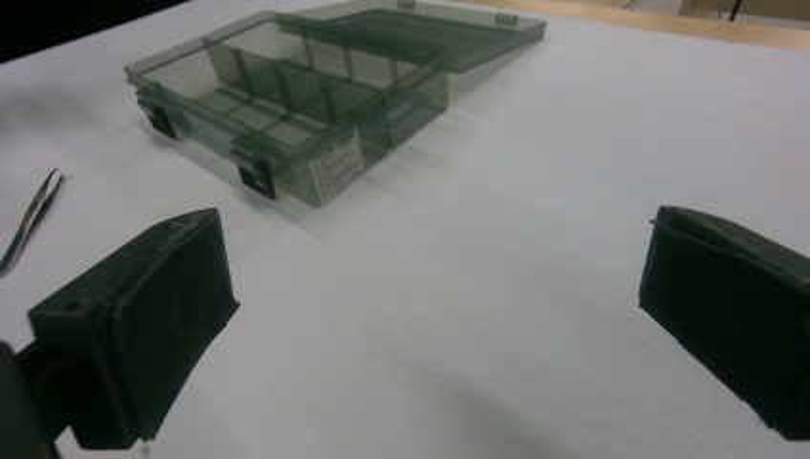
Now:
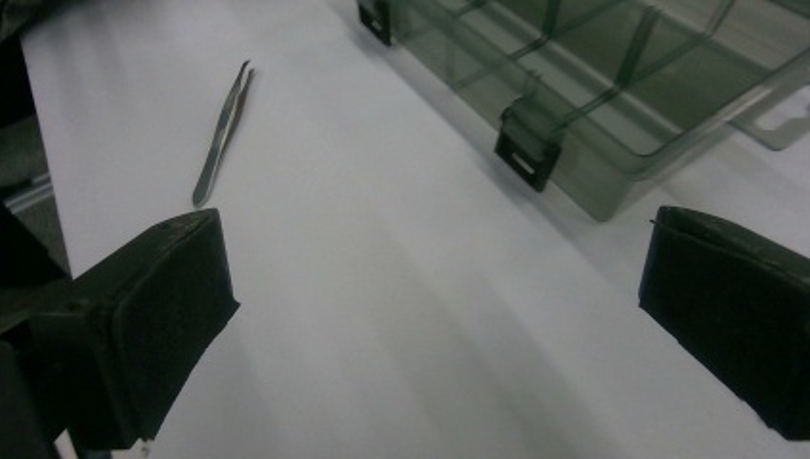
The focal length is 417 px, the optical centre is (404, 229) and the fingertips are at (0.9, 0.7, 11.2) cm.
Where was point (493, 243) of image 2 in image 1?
[241, 239]
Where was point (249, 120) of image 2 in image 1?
[57, 209]
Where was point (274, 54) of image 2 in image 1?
[84, 162]
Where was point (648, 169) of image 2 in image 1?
[310, 154]
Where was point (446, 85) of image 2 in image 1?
[217, 154]
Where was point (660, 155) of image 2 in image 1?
[312, 143]
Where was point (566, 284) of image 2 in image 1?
[291, 249]
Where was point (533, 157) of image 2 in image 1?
[257, 175]
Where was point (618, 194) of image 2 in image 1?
[309, 181]
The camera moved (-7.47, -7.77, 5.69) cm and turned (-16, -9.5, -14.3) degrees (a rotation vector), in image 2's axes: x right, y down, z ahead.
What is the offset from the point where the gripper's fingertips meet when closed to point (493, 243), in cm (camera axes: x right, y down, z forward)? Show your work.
Same point in image 1: (241, 239)
Lens distortion: small
Corrected for the turn = (241, 239) rotated by (16, 9.5, 14.3) degrees = (328, 91)
Parallax in x = 328 - 493 = -165 px
Pixels from centre = 328 - 404 = -76 px
Depth = (focal length * move right - pixels from centre * move ahead) / parallax = (417 * (-7.47) - (-76) * 5.69) / (-165) = (-3114.99 - (-432.44)) / (-165) = -2682.55 / (-165) = 16.3 cm
Right of the camera = (x - centre x) * depth / focal length = (493 - 404) * 16.3 / 417 = 3.5 cm
Down from the camera = (y - centre y) * depth / focal length = (243 - 229) * 16.3 / 417 = 0.5 cm
From the fingertips = (right, down, depth) - fingertips = (3.5, 0.5, 16.3) - (0.9, 0.7, 11.2) = (2.6, -0.2, 5.1) cm
Between the fingers? no
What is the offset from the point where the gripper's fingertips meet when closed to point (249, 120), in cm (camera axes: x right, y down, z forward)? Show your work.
Same point in image 1: (57, 209)
Lens distortion: small
Corrected for the turn = (57, 209) rotated by (16, 9.5, 14.3) degrees = (168, 22)
Parallax in y = 22 - 120 = -98 px
Pixels from centre = 22 - 229 = -207 px
Depth = (focal length * move down - pixels from centre * move ahead) / parallax = (417 * (-7.77) - (-207) * 5.69) / (-98) = (-3240.09 - (-1177.83)) / (-98) = -2062.26 / (-98) = 21.0 cm
Right of the camera = (x - centre x) * depth / focal length = (249 - 404) * 21.0 / 417 = -7.8 cm
Down from the camera = (y - centre y) * depth / focal length = (120 - 229) * 21.0 / 417 = -5.5 cm
From the fingertips = (right, down, depth) - fingertips = (-7.8, -5.5, 21.0) - (0.9, 0.7, 11.2) = (-8.7, -6.2, 9.8) cm
Between the fingers? no
